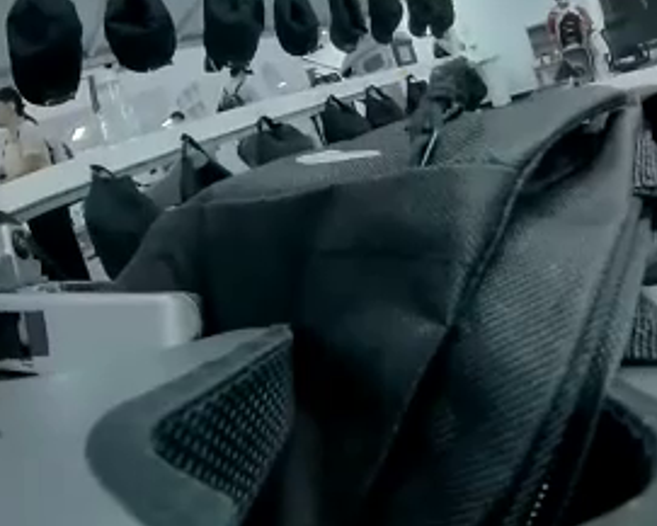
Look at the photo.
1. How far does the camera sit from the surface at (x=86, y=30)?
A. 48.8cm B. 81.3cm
B. 81.3cm
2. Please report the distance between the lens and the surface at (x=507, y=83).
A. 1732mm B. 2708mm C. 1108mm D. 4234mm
D. 4234mm
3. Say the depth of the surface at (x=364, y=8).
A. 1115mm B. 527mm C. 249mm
A. 1115mm
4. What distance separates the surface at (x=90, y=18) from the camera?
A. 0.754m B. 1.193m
A. 0.754m
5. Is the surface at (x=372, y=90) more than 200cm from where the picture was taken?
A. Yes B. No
B. No
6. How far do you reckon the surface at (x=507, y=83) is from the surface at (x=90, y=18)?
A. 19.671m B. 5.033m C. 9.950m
B. 5.033m
